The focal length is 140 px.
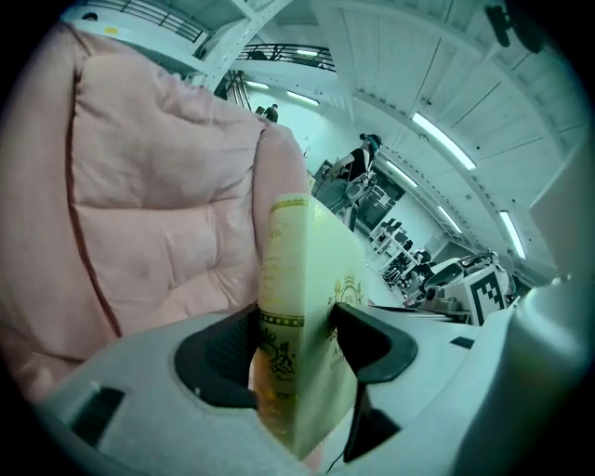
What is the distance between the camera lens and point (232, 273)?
0.983ft

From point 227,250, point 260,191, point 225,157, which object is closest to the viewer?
point 225,157

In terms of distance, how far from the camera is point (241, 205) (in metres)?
0.317

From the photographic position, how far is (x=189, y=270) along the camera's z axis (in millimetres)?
216

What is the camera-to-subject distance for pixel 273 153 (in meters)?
0.337

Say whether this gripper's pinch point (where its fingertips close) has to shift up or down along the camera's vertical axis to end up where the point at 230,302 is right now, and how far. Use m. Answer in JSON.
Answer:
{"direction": "down", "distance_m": 0.094}

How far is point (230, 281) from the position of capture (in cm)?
29.1

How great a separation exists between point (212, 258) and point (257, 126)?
1.083ft

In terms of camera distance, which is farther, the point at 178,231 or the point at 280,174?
the point at 280,174

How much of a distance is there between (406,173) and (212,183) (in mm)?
5415

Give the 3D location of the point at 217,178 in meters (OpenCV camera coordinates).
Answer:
(-0.153, -0.112, 0.235)

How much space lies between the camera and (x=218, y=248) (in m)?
0.270

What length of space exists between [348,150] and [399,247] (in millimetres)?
2978

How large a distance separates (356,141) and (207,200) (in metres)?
4.493

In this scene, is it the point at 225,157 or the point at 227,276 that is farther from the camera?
the point at 227,276

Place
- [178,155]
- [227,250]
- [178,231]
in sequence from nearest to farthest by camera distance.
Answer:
1. [178,155]
2. [178,231]
3. [227,250]

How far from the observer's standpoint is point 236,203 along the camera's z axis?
11.94 inches

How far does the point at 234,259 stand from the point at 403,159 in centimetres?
532.7

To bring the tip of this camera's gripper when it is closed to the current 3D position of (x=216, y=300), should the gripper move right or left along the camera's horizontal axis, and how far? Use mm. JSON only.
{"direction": "left", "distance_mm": 176}

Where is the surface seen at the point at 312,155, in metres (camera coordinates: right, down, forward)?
(0.468, -2.470, 3.911)

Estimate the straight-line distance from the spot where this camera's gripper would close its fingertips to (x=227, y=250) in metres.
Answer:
0.239

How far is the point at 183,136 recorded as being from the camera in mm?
145

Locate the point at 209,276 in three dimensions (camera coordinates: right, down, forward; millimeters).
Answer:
(-183, 83, 260)

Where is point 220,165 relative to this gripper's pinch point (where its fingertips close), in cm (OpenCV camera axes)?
(-15.2, -18.7, 11.9)

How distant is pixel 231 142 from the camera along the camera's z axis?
8.99 inches

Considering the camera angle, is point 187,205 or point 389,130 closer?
point 187,205

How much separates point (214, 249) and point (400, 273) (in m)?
3.353
